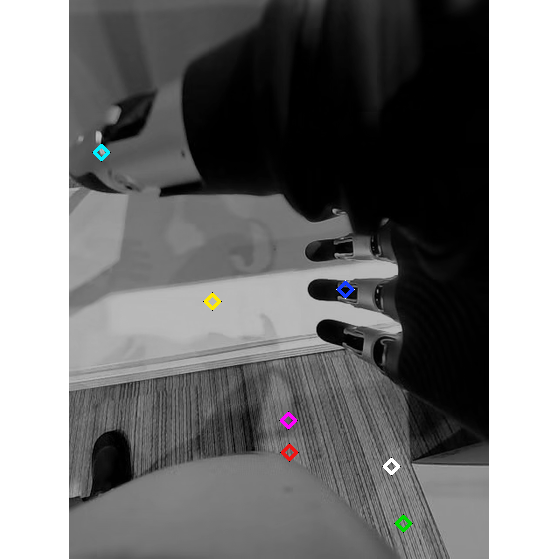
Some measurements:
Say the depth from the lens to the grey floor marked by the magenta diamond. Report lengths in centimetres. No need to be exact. Approximately 54 cm.
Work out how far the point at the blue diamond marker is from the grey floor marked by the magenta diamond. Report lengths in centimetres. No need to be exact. Looks like 49 cm.
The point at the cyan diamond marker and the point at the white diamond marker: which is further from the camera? The point at the white diamond marker is further.
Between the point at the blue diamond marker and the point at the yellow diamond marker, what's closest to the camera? Closer: the point at the blue diamond marker
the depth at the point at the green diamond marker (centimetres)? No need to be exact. I'd estimate 43 cm.
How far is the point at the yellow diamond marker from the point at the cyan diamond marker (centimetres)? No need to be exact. Best guess: 38 cm.
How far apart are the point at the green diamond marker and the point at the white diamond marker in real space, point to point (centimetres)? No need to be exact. 8 cm or so.
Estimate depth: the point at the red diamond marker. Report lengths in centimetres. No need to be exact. 51 cm, roughly.
